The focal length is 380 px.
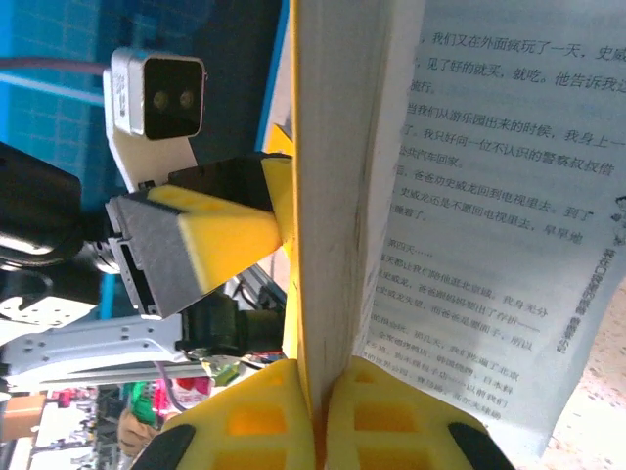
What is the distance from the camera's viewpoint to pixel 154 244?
6.33 inches

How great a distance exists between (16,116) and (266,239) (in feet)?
2.215

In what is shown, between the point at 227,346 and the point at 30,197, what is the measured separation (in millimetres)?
320

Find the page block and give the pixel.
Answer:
(333, 196)

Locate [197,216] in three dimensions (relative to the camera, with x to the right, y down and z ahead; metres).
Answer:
(-0.046, -0.009, 0.150)

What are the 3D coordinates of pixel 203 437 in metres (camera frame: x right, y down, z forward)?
(-0.017, 0.031, 0.059)

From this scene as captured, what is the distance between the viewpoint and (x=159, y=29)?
0.666 meters

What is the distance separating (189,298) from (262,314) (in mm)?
399

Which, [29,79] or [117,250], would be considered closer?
[117,250]

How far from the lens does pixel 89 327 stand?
455 millimetres

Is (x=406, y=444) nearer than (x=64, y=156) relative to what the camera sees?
Yes

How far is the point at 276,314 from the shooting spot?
0.562m

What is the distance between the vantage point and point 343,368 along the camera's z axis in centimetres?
8.6

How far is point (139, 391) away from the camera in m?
0.927

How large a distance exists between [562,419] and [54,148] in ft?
2.533

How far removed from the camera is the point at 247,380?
0.258 ft

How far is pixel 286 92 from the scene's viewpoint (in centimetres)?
66.0

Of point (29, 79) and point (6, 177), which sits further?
point (29, 79)
